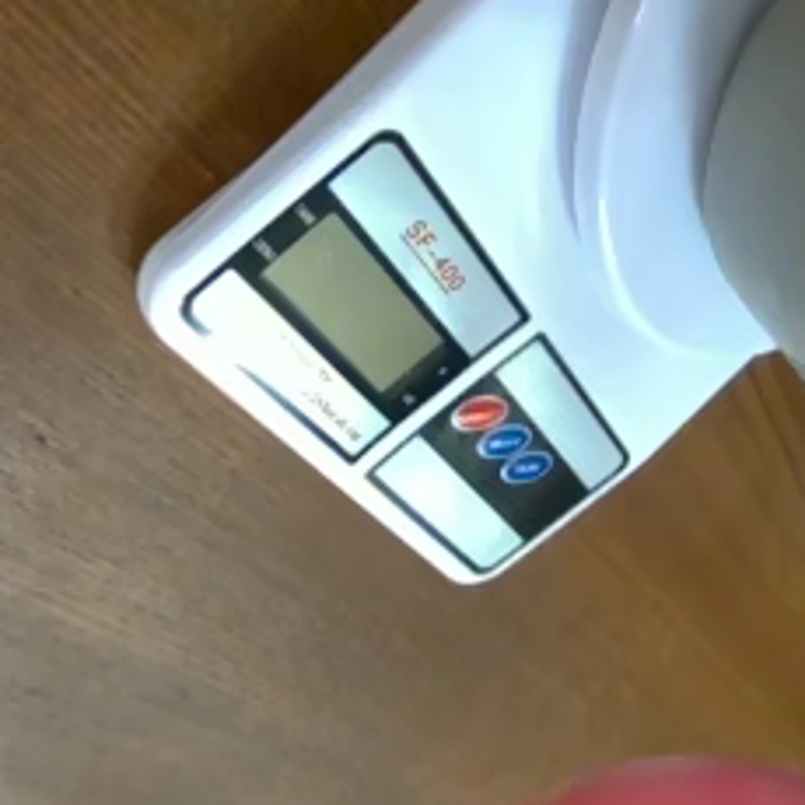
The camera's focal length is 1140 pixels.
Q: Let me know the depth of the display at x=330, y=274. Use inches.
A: Approximately 9.4 in.
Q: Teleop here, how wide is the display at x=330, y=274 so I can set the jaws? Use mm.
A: Probably around 20 mm.
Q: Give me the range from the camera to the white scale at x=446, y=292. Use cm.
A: Looks like 25.6 cm.
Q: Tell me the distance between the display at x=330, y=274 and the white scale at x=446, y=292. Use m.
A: Somewhere around 0.030 m.
